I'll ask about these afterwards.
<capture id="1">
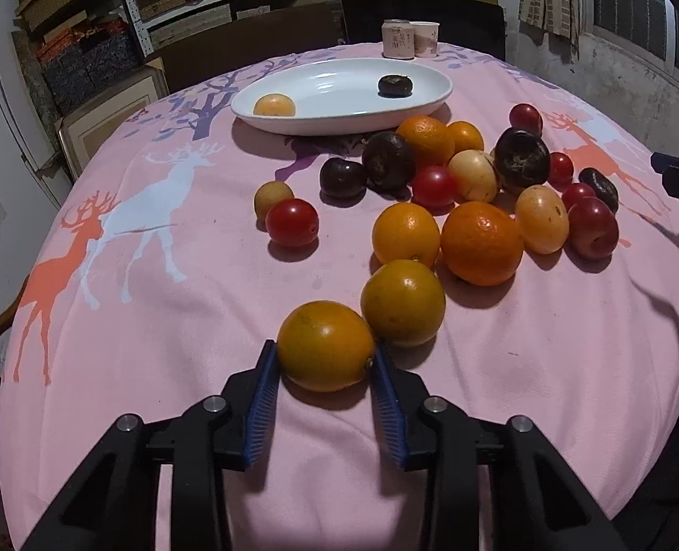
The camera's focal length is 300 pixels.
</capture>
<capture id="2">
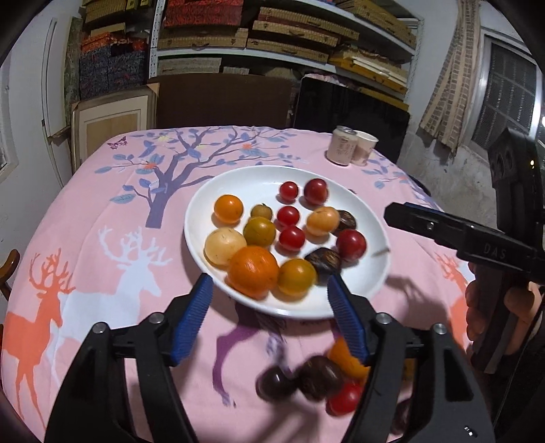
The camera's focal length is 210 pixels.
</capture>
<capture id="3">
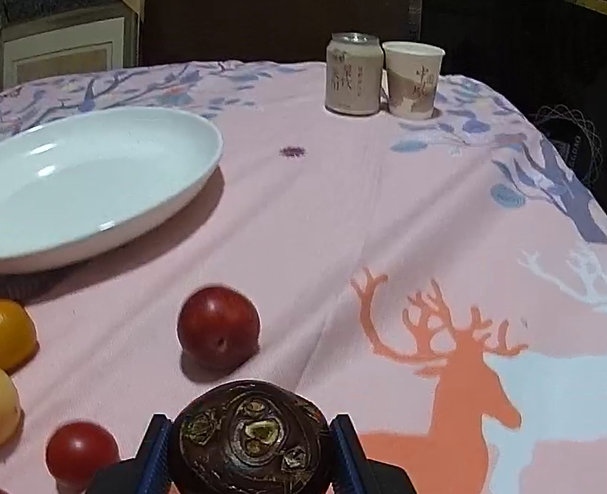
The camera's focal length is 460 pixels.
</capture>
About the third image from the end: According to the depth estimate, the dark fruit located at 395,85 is 0.298 metres from the camera.
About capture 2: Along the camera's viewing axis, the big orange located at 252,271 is 0.167 metres out.
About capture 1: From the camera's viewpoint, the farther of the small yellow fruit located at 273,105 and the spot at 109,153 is the spot at 109,153.
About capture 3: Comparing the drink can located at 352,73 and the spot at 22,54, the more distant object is the spot at 22,54.
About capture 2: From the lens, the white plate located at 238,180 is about 0.312 metres away.
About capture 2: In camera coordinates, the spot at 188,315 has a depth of 0.080 metres.
